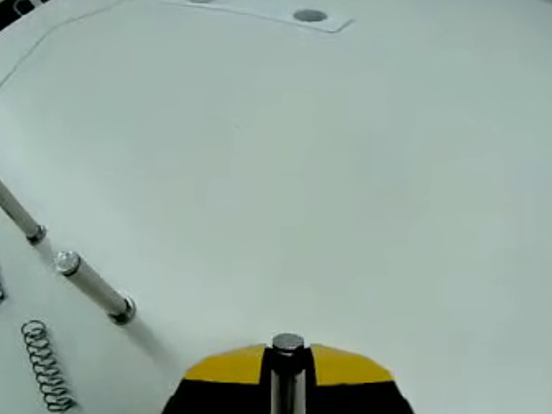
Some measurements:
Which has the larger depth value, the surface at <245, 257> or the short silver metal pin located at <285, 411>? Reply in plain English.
The surface at <245, 257>, it's more distant.
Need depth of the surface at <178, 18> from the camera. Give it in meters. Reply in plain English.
It's roughly 0.390 metres from the lens.
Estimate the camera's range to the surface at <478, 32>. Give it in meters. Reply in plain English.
About 0.362 metres from the camera.
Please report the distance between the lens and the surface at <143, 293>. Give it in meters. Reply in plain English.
The camera is 0.176 metres from the surface at <143, 293>.
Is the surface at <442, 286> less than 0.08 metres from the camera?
No.
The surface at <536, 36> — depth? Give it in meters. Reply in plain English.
Looks like 0.373 metres.
